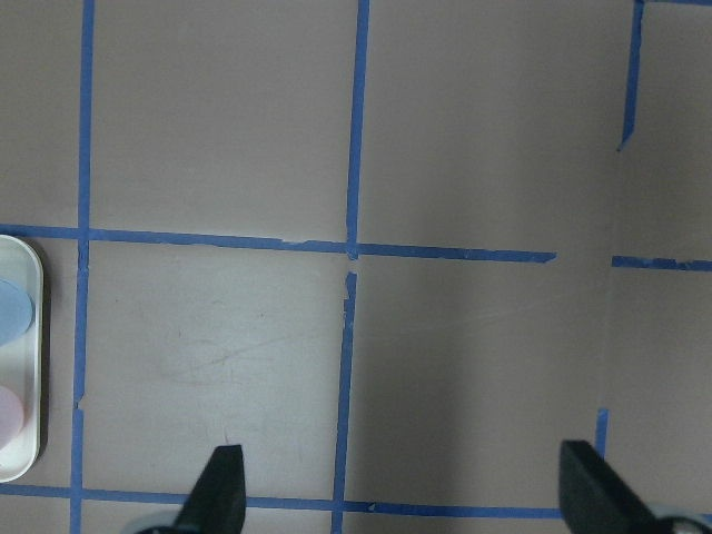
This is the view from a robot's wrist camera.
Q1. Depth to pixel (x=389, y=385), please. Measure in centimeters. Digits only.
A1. 47.5

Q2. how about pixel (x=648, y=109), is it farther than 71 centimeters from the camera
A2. No.

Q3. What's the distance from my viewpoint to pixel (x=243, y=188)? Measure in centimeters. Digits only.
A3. 46.2

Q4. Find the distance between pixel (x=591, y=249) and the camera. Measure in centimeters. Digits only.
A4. 47.1

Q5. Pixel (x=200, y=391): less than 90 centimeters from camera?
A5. Yes.

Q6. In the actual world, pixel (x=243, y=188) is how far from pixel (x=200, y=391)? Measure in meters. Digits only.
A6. 0.189

